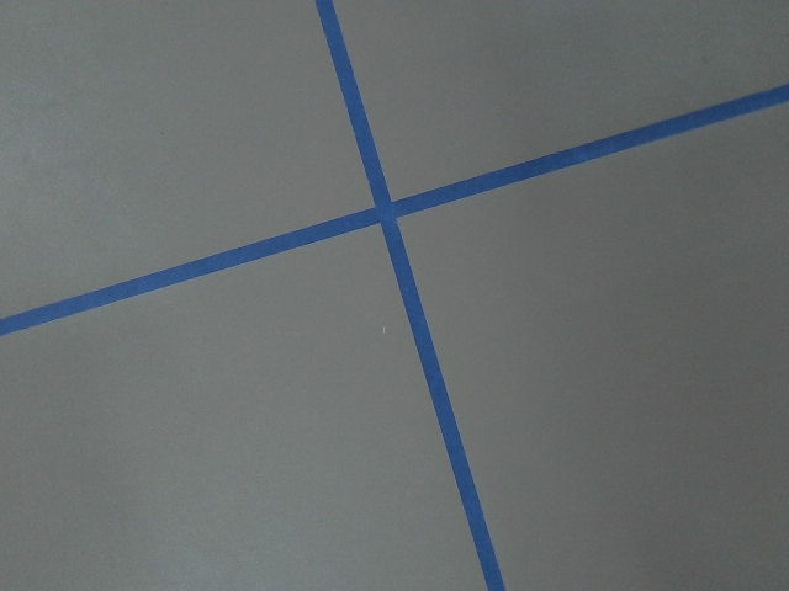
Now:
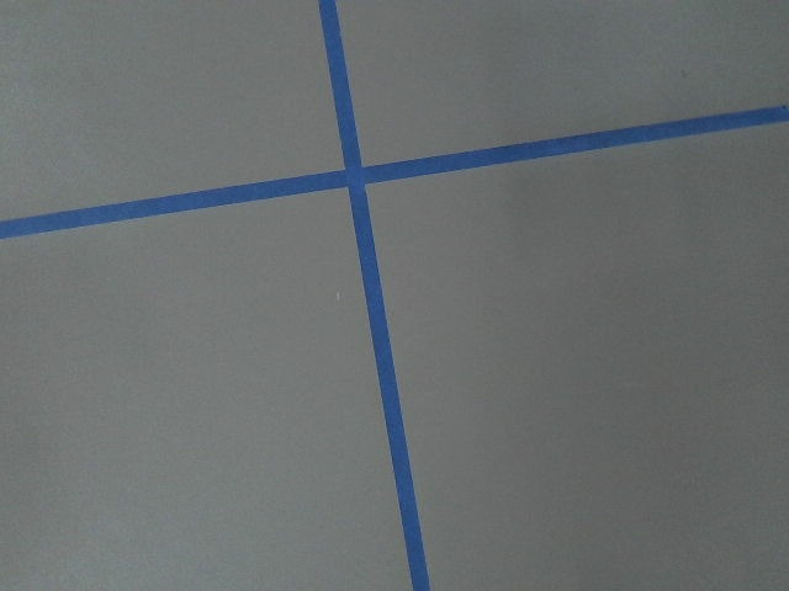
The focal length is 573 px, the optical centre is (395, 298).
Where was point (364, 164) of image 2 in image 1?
[393, 199]
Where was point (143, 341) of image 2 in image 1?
[206, 396]
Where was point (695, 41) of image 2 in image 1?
[713, 25]
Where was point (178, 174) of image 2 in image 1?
[218, 233]
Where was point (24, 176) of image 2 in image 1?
[79, 255]
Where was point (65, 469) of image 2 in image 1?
[151, 524]
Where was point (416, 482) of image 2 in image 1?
[483, 503]
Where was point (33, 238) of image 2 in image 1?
[95, 311]
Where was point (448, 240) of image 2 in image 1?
[484, 261]
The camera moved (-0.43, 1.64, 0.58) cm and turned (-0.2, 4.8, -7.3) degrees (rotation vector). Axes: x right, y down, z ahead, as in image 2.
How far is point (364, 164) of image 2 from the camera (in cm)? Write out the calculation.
Same point in image 1: (393, 199)
Lens distortion: small
Without the rotation = (393, 199) rotated by (0.2, -4.8, 7.3) degrees = (358, 194)
Parallax in y = 194 - 164 = 30 px
Pixels from centre = 194 - 298 = -104 px
Depth = (focal length * move down - pixels from centre * move ahead) / parallax = (573 * 1.64 - (-104) * 0.58) / 30 = (939.72 - (-60.32)) / 30 = 1000.04 / 30 = 33.3 cm
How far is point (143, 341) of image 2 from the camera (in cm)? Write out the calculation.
Same point in image 1: (206, 396)
Lens distortion: small
Without the rotation = (206, 396) rotated by (0.2, -4.8, 7.3) degrees = (140, 368)
Parallax in y = 368 - 341 = 27 px
Pixels from centre = 368 - 298 = 70 px
Depth = (focal length * move down - pixels from centre * move ahead) / parallax = (573 * 1.64 - 70 * 0.58) / 27 = (939.72 - 40.6) / 27 = 899.12 / 27 = 33.3 cm
